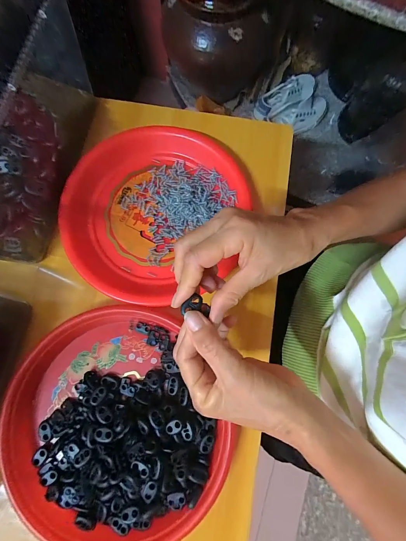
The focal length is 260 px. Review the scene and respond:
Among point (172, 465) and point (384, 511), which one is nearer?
point (384, 511)

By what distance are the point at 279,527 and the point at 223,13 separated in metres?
1.657

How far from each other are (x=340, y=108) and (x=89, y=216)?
35.24 inches

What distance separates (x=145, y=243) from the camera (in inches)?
13.19

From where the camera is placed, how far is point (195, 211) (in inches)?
13.04

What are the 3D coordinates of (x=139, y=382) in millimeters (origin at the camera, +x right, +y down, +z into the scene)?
(-73, 129, 302)

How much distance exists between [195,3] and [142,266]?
63.6 centimetres

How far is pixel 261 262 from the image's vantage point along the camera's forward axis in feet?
0.697

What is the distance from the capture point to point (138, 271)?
1.084 ft

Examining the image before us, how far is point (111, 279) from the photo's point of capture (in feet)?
1.043

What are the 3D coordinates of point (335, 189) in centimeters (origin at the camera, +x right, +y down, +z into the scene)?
(40.9, -25.1, 81.5)

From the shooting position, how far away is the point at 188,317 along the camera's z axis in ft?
0.695

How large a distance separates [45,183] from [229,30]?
0.630 metres

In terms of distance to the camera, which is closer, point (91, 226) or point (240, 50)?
point (91, 226)

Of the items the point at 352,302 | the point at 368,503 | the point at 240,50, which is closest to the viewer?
the point at 368,503

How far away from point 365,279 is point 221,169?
0.697 ft

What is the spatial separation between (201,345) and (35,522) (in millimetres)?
261

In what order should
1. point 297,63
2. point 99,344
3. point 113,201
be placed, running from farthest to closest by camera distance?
point 297,63 > point 113,201 > point 99,344

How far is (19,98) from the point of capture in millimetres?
310

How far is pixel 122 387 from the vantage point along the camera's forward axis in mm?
299

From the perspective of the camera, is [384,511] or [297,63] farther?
[297,63]

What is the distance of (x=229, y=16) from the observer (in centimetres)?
61.9

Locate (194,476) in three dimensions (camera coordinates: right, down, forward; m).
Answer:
(-0.009, 0.210, 0.268)
